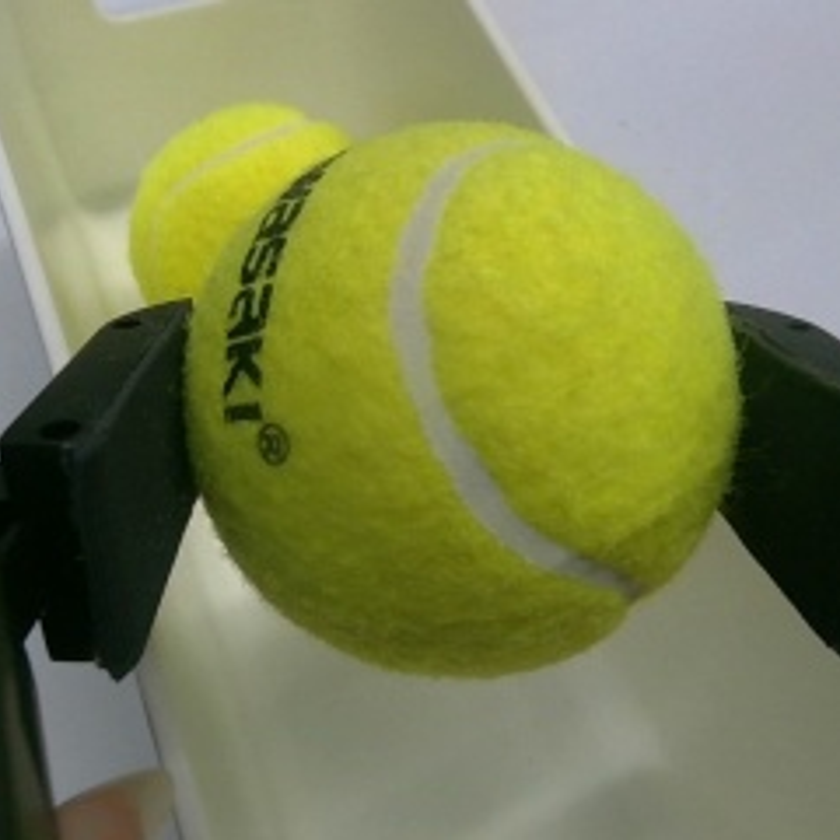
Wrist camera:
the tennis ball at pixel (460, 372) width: 2.5 in
